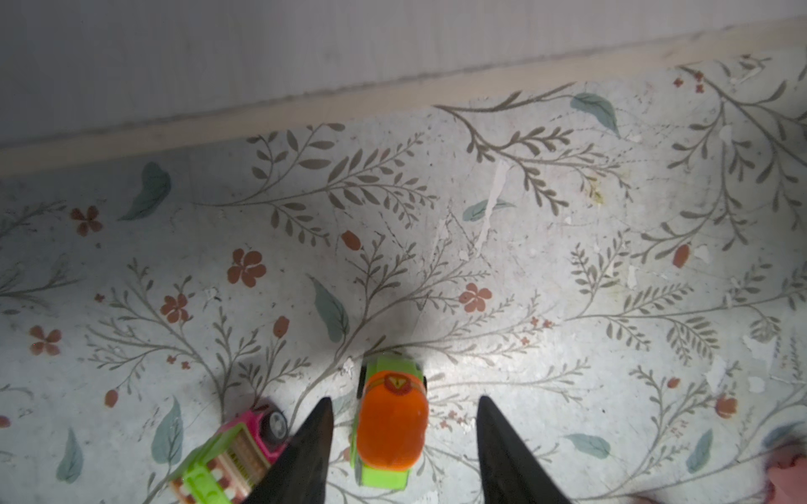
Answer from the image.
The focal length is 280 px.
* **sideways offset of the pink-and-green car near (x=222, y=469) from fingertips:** left: 6.4 centimeters
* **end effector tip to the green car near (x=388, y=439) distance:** 1.3 centimeters
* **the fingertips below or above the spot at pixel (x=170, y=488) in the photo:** above
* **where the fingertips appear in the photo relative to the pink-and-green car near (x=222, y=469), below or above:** above
